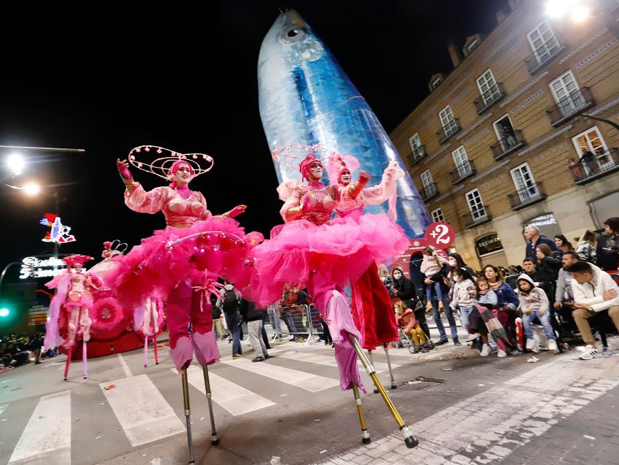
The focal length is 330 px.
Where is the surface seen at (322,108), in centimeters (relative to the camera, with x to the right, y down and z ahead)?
(47, -474, 1273)

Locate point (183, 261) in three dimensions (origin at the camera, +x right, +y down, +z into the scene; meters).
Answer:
(-1.12, 0.26, 2.89)

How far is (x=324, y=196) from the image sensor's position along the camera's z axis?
346 cm

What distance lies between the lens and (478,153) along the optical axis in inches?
831

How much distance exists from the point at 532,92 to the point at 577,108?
8.60 feet

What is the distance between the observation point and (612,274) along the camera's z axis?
5.44 meters

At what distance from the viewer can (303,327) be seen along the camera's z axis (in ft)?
35.0

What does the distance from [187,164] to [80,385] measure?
6.12 m

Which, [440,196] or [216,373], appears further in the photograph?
[440,196]

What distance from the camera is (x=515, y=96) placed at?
61.4ft

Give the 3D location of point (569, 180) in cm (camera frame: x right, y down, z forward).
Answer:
(1276, -254, 1656)

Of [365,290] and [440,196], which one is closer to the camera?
[365,290]

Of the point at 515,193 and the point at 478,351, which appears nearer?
the point at 478,351

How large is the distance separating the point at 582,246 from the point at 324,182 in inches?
306

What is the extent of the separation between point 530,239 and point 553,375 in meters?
3.87

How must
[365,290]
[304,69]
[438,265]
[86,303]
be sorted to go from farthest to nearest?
[304,69]
[86,303]
[438,265]
[365,290]

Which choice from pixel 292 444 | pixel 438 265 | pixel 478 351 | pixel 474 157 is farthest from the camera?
pixel 474 157

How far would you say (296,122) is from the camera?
13.0 metres

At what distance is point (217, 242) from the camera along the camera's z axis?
3117mm

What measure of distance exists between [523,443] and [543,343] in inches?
144

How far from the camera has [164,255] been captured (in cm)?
284

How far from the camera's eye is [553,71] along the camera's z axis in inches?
665

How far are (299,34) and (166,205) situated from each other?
13.0 metres
